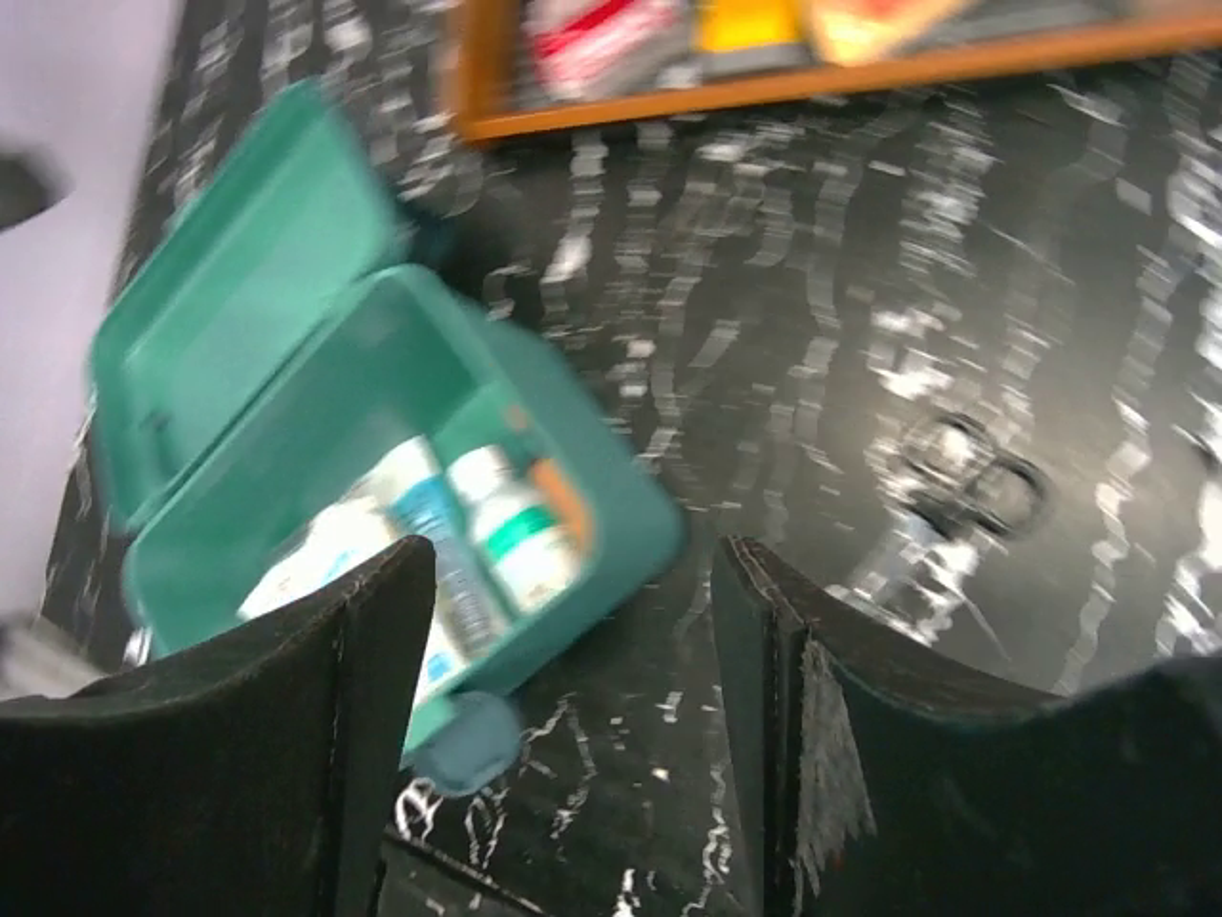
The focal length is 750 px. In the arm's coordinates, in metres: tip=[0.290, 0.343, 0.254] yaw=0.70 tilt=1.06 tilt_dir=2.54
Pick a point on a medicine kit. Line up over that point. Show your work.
Medicine kit: pixel (298, 390)
Where the gripper would land: (790, 551)
Error right in the picture ≈ -0.194 m
Error up in the picture ≈ 0.073 m
Picture right, in the arm's axes = (cos(yaw), sin(yaw)) = (cos(0.70), sin(0.70)) = (0.765, 0.644)
Picture up, in the arm's axes = (-sin(yaw), cos(yaw)) = (-0.644, 0.765)
Move = error right * picture right + error up * picture up = -0.194 * (0.765, 0.644) + 0.073 * (-0.644, 0.765) = (-0.195, -0.069) m
Goal = tip + move = (0.290, 0.343) + (-0.195, -0.069) = (0.095, 0.274) m
Distance to move = sqrt((-0.195)^2 + (-0.069)^2) = 0.207 m
Lined up before the move (within 0.02 m)? 0.207 >= 0.02, so no
